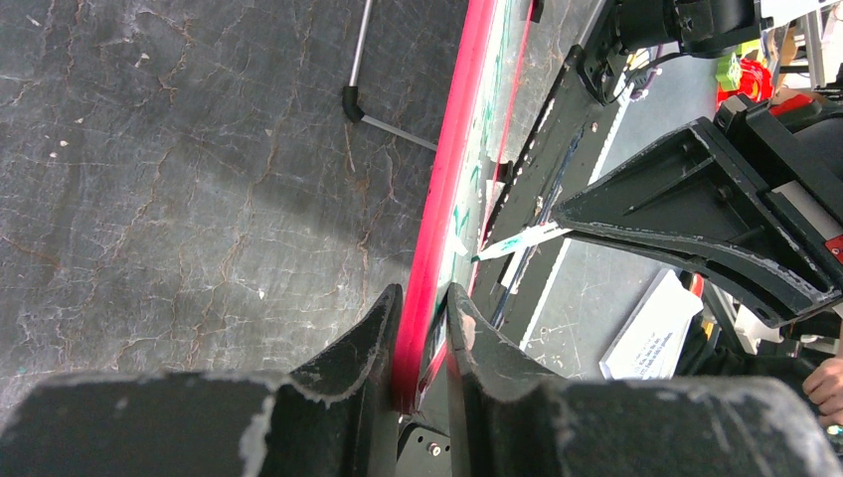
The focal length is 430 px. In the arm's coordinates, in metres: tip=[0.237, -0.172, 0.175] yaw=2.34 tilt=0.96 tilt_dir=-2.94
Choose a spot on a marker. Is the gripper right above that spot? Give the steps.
Marker: pixel (543, 233)
Going straight down, the gripper lands at: (268, 243)
Offset right in the image ≈ 0.114 m
Offset up in the image ≈ 0.011 m
Image right, in the arm's axes = (cos(yaw), sin(yaw)) = (cos(2.34), sin(2.34)) = (-0.696, 0.718)
Image up, in the arm's axes = (-sin(yaw), cos(yaw)) = (-0.718, -0.696)
Move = offset right * image right + offset up * image up = 0.114 * (-0.696, 0.718) + 0.011 * (-0.718, -0.696) = (-0.087, 0.074) m
Target = tip + move = (0.237, -0.172) + (-0.087, 0.074) = (0.150, -0.098) m
Length of the move = sqrt((-0.087)^2 + 0.074^2) = 0.114 m
Lined up (within 0.02 m)? 0.114 >= 0.02, so no
